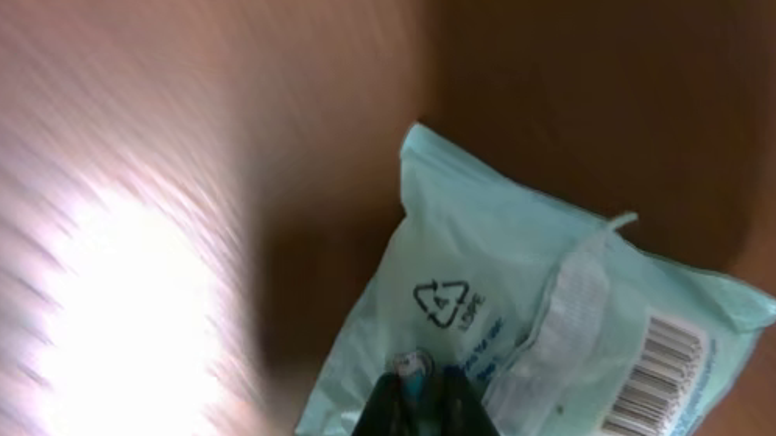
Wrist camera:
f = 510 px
Of the two ends of the x-interval covering the pale teal plastic packet at [541, 327] and the barcode at [658, 382], which, left or right, is set by the pale teal plastic packet at [541, 327]?
Options: left | right
Answer: left
A gripper sweeps horizontally across the image from the right edge to the left edge. Which does it pass first, the barcode at [658, 382] or the pale teal plastic packet at [541, 327]?
Options: the pale teal plastic packet | the barcode
Answer: the barcode
